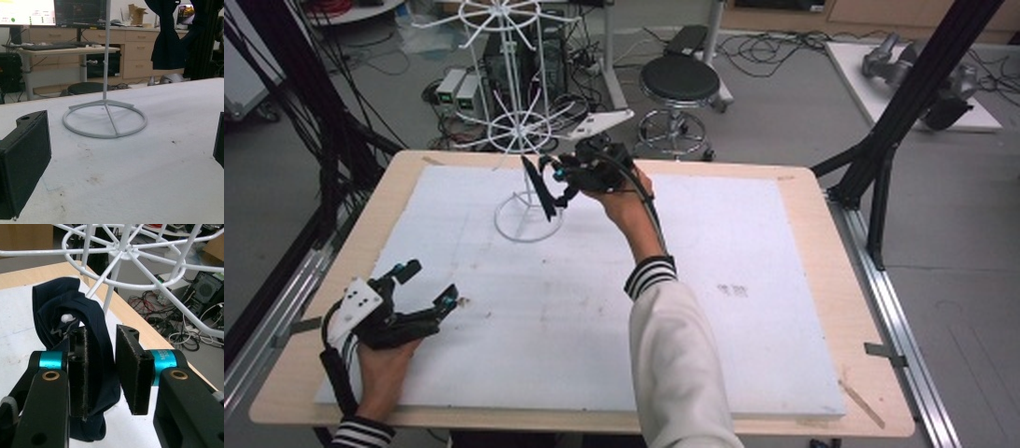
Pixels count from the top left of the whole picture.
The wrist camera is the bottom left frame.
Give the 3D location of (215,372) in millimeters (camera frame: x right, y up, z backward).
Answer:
(598, -217, -1296)

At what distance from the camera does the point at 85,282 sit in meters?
0.492

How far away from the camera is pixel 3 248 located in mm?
1620

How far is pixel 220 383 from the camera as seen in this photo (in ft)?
4.088

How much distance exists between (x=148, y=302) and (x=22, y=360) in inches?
57.54

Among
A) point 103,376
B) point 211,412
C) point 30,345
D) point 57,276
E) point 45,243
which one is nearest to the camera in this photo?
point 211,412

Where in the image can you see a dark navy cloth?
(89, 323)

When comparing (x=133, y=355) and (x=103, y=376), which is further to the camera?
(x=103, y=376)

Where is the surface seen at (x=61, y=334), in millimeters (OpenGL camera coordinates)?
(-35, 1, -138)

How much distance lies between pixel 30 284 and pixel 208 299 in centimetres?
124.2

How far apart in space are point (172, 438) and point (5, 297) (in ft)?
1.378

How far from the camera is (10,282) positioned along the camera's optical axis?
45.6 cm

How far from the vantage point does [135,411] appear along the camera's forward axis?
86 millimetres

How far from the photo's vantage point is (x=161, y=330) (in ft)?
4.802

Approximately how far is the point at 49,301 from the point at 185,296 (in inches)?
58.97

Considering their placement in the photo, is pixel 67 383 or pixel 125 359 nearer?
pixel 67 383

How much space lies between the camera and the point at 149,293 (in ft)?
5.758

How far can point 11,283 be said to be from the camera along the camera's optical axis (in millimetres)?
455
